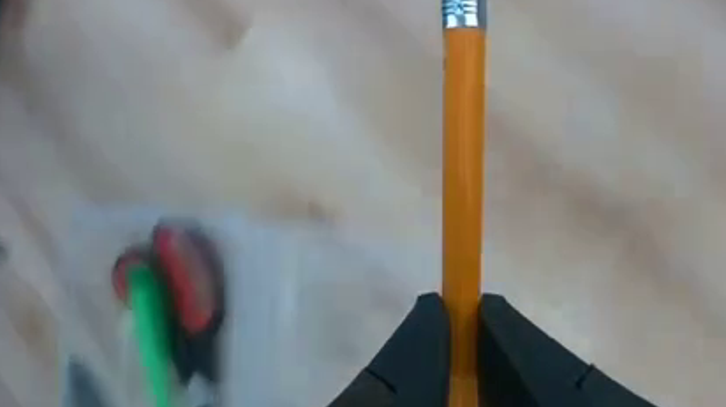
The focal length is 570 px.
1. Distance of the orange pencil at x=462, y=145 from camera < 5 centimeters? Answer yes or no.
no
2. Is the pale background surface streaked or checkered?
Streaked
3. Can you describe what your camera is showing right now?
An orange pencil with a silver metal band is held upright in the picture between two black gripper fingers. Behind it is a blurry, pale surface with light brown streaks. At the lower left there are out-of-focus items in red, black and green, on or in something pale and translucent.
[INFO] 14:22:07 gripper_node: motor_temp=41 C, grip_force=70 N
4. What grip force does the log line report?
The log reports a grip force of 70 N.
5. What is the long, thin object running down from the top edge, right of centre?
An orange pencil
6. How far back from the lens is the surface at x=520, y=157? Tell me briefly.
The camera depth at the surface at x=520, y=157 is 25.2 centimeters.
